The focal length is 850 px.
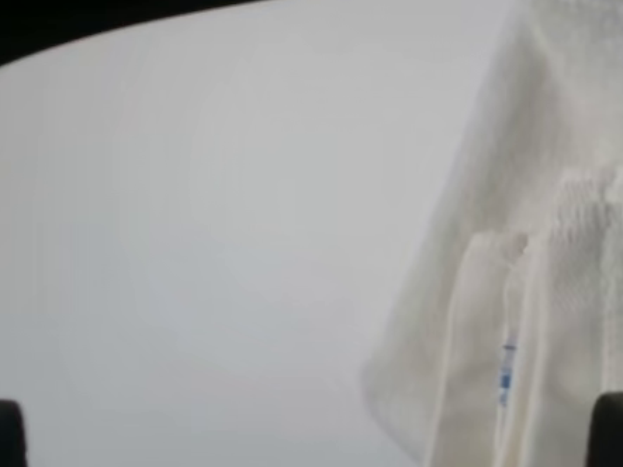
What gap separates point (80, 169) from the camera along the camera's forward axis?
0.457 metres

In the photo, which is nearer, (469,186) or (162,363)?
(469,186)

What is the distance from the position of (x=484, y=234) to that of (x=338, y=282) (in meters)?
0.065

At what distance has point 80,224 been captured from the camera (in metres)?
0.455

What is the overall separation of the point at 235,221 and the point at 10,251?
218mm

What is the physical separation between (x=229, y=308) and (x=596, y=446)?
0.830ft

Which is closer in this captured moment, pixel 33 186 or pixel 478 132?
pixel 478 132

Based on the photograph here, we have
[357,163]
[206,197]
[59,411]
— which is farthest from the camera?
[59,411]

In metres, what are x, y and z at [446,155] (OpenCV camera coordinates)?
(0.044, -0.025, 0.280)

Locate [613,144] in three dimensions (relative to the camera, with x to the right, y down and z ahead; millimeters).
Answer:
(83, -25, 238)

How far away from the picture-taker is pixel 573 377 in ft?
0.787

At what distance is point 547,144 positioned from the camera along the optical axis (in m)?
0.254

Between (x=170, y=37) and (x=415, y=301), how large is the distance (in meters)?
0.192

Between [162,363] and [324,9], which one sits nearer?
[324,9]

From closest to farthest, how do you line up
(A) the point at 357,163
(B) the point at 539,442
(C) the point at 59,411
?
(B) the point at 539,442
(A) the point at 357,163
(C) the point at 59,411

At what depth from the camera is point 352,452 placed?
305 millimetres

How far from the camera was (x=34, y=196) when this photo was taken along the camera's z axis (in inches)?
19.52

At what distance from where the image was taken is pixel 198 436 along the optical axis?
37.3 cm

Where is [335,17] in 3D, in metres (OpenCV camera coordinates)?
(0.009, -0.082, 0.322)

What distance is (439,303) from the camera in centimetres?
28.0

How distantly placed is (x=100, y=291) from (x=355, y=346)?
7.13 inches

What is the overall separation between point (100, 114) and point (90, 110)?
0.036ft

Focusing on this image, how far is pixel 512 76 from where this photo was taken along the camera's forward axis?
263mm
